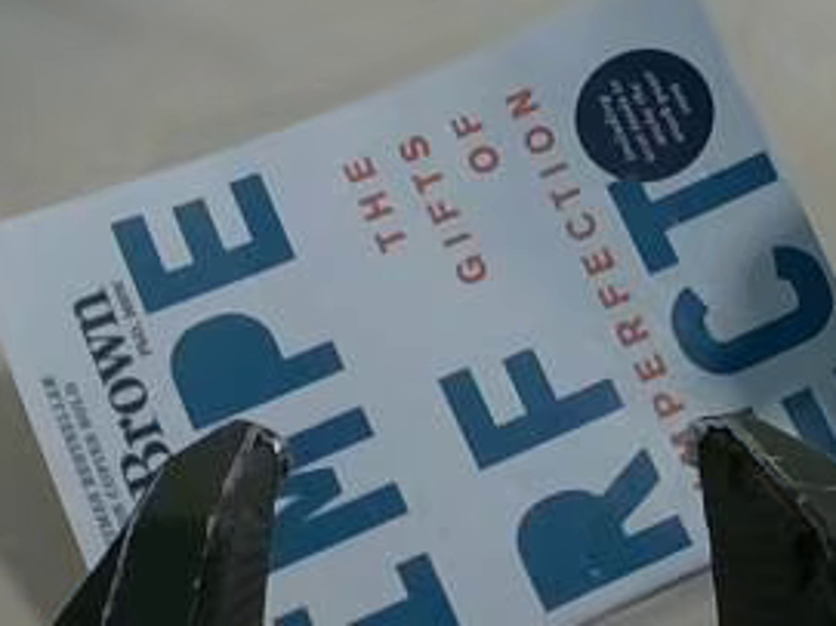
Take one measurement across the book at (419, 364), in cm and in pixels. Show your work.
Real size ~ 20.4 cm
Edge pixels: (74, 523), (794, 192)
Size in the image = sqrt((794 - 74)**2 + (523 - 192)**2) = 792 px
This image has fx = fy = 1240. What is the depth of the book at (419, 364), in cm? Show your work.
Depth = focal length * real size / size in the image = 1240 * 20.4 / 792 = 31.9 cm
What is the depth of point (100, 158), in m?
0.41
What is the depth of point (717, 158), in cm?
33.2
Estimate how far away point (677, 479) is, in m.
0.32
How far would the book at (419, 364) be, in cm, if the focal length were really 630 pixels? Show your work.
Depth = focal length * real size / size in the image = 630 * 20.4 / 792 = 16.2 cm
